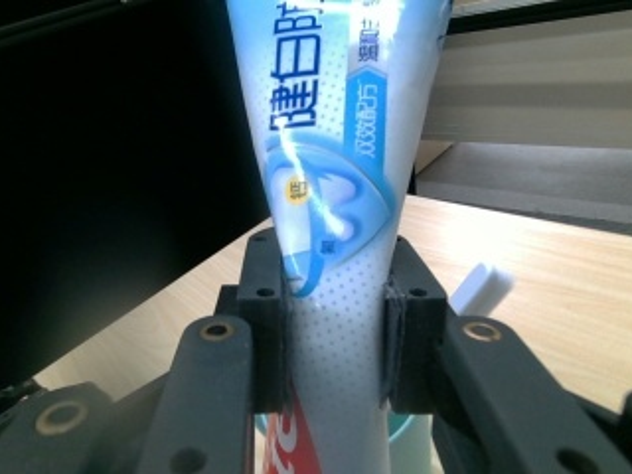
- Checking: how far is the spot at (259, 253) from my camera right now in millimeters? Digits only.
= 93
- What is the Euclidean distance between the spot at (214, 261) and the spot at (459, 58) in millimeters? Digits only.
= 1228
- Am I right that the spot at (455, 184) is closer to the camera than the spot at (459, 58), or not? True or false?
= False.
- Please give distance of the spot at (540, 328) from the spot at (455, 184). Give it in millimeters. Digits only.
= 1501
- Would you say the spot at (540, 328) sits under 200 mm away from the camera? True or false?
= False.
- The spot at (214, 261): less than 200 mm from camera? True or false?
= False.
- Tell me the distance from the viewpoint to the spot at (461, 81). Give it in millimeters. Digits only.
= 1482
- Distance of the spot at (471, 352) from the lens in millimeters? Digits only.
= 69
